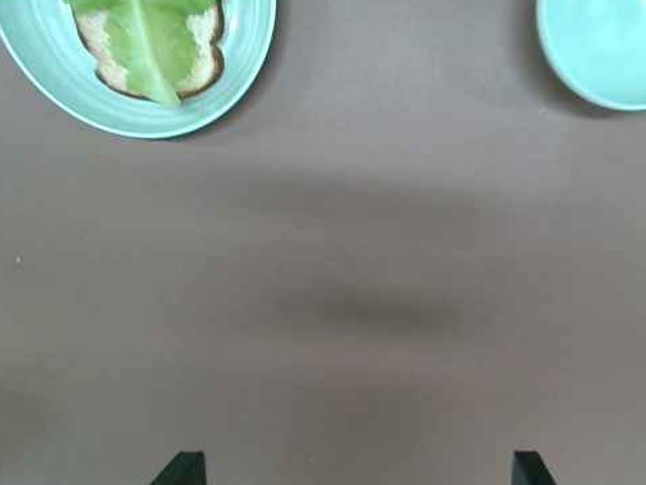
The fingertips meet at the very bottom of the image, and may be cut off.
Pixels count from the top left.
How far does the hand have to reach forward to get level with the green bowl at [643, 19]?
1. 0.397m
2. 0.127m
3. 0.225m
3
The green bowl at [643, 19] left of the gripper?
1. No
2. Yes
1
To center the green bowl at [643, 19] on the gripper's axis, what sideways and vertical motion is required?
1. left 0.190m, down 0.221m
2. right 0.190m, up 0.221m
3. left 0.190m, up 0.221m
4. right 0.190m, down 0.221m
2
